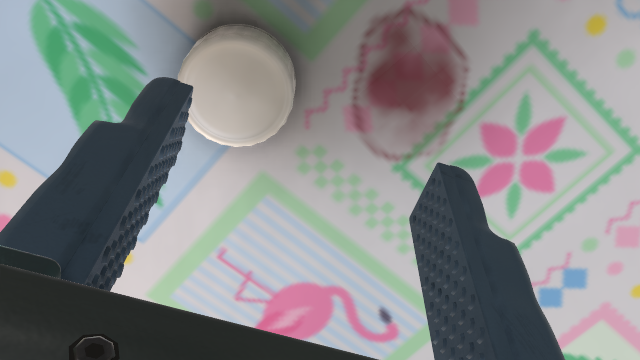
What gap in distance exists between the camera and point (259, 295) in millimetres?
268

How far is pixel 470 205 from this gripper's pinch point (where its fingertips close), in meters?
0.044

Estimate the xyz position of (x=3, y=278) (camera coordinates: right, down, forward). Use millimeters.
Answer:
(-33, 10, 61)

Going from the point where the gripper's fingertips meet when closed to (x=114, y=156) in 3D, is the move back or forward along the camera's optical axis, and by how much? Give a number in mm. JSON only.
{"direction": "back", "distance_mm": 47}

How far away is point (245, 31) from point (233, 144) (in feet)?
0.137

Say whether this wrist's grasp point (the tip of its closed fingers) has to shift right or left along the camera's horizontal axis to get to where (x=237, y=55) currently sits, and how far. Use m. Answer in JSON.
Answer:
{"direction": "left", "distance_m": 0.026}

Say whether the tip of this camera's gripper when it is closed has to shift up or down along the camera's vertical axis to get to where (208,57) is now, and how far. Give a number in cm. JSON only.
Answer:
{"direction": "up", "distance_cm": 3.7}

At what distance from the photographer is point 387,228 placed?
0.254 meters

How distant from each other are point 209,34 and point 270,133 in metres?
0.042

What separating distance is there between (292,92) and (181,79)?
0.131ft

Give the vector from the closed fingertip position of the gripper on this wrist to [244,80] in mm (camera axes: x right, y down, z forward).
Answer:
(-24, -29, 54)

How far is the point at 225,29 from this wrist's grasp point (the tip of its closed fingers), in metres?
0.080

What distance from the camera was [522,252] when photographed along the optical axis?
0.856 ft

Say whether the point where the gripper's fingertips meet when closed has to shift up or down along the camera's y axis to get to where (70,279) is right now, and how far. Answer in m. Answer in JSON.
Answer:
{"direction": "down", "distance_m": 0.020}

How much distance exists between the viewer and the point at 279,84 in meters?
0.208

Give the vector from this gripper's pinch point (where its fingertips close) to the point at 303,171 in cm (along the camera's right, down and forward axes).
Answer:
(-0.4, 0.3, 8.9)

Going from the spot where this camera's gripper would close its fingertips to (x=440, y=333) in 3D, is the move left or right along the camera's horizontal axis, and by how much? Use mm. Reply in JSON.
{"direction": "right", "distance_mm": 28}

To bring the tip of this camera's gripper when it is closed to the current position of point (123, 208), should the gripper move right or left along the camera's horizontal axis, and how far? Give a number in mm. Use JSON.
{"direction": "left", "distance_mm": 30}

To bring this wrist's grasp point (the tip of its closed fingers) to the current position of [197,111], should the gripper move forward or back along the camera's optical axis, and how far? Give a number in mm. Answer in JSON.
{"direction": "forward", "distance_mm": 59}

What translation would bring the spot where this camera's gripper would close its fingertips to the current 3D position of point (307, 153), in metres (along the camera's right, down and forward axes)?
(-0.002, -0.005, 0.086)
